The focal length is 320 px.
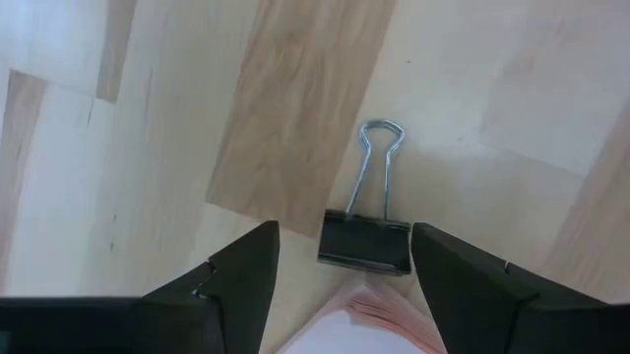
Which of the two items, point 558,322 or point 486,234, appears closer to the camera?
point 558,322

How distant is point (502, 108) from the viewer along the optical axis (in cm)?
11.4

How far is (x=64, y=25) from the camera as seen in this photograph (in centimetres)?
11.9

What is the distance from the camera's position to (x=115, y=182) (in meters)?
0.129

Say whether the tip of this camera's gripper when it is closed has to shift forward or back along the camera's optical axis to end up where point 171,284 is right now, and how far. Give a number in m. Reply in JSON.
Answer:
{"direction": "back", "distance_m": 0.045}

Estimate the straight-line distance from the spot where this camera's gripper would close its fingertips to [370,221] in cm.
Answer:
1.7

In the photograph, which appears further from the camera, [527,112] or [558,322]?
[527,112]

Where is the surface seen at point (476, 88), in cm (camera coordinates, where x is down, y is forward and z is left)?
(-3.3, 11.3, -5.7)

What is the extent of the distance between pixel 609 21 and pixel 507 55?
3.4 cm

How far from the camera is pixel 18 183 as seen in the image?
0.132 metres

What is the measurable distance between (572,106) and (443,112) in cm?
4.5

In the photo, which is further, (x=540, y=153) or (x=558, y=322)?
(x=540, y=153)

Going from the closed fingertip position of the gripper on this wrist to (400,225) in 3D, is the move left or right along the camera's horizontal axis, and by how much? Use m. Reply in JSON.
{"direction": "right", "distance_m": 0.022}

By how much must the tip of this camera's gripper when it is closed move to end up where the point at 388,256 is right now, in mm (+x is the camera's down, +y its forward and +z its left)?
(10, 11, -17)

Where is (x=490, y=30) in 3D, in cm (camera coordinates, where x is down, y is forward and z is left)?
(-5.2, 11.0, -6.1)

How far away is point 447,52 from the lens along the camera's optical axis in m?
0.112

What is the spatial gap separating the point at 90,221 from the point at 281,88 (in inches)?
3.86

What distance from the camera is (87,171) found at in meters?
0.129

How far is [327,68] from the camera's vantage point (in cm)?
11.6

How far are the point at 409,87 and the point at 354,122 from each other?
0.077 feet

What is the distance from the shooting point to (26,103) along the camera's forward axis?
0.413 ft

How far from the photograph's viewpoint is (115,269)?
0.447ft

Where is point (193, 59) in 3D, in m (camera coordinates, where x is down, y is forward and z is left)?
(-0.045, 0.118, 0.046)

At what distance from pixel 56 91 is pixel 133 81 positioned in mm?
32

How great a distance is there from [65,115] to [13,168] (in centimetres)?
3.4
